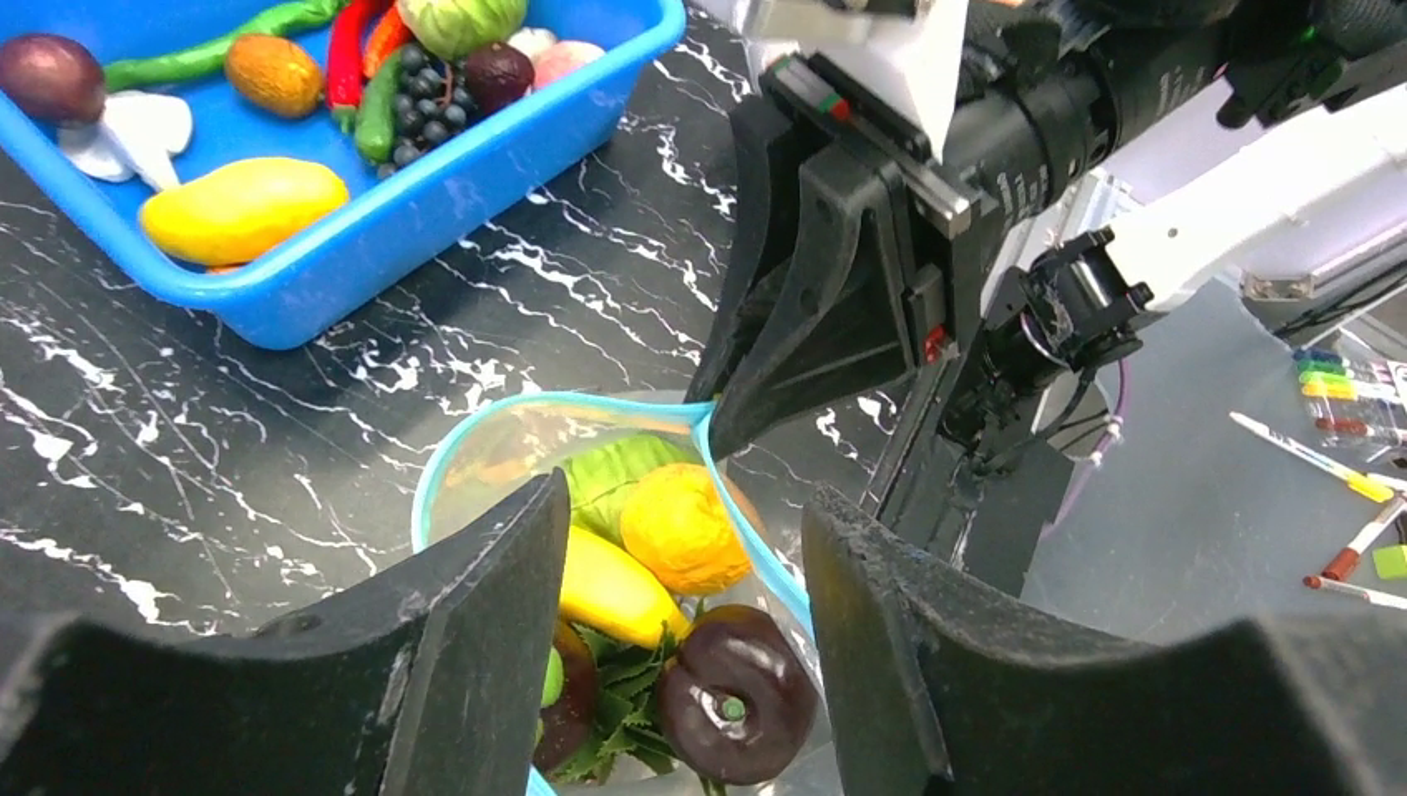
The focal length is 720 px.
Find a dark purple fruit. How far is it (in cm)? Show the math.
Location: (500, 75)
Edges: (468, 92), (526, 57)
Size in the image = sqrt((526 - 468)^2 + (92 - 57)^2) = 68 px
Actual size ≈ 5.1 cm
Depth = focal length * actual size / size in the image = 720 * 5.1 / 68 = 54.0 cm
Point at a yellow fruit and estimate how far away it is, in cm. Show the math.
Location: (618, 601)
Edges: (606, 633), (636, 561)
Size in the image = sqrt((636 - 606)^2 + (633 - 561)^2) = 78 px
Actual size ≈ 3.1 cm
Depth = focal length * actual size / size in the image = 720 * 3.1 / 78 = 28.6 cm
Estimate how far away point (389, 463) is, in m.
0.46
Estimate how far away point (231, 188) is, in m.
0.45
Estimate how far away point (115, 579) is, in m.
0.40
